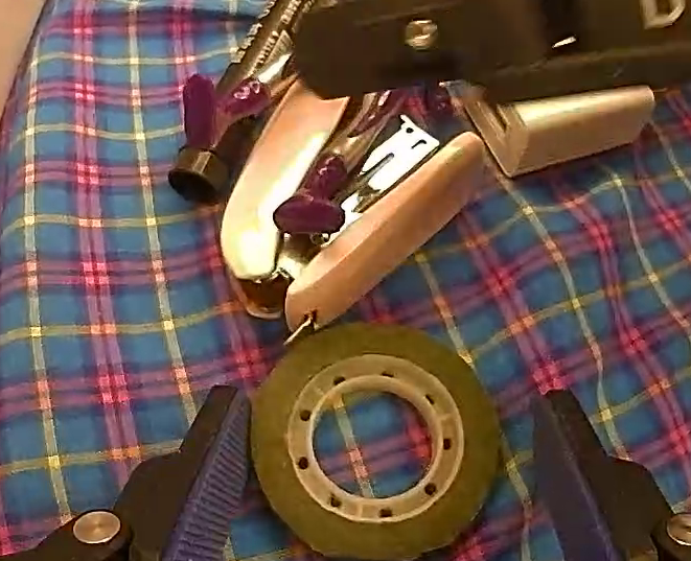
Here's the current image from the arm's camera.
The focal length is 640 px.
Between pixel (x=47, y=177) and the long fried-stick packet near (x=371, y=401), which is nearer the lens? Not in this picture
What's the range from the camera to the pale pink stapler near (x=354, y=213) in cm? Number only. 13.0
